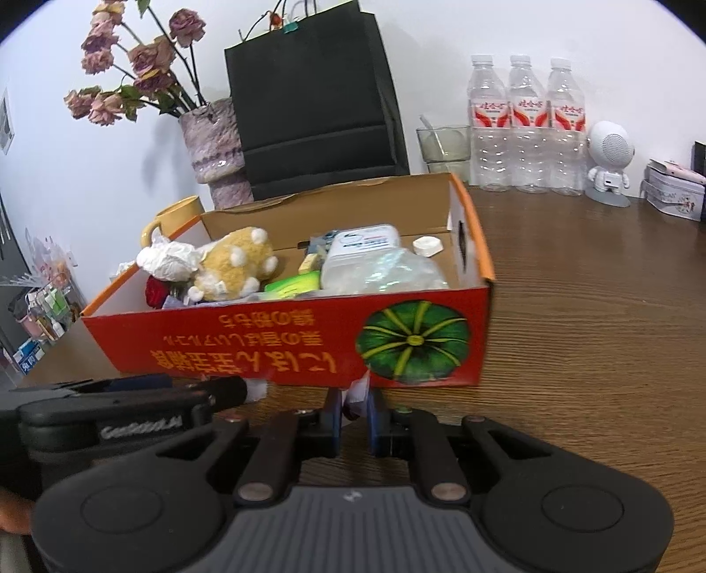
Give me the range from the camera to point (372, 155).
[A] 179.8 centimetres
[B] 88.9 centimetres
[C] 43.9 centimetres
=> [C]
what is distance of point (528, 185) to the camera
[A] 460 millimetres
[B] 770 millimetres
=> [A]
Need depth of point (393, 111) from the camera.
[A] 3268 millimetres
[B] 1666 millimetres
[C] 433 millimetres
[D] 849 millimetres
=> [C]
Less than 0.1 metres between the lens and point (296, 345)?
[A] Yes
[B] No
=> [B]
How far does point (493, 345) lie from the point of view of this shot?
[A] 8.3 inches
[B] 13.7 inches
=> [A]
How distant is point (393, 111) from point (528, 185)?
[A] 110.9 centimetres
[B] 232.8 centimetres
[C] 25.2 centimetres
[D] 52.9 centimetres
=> [C]
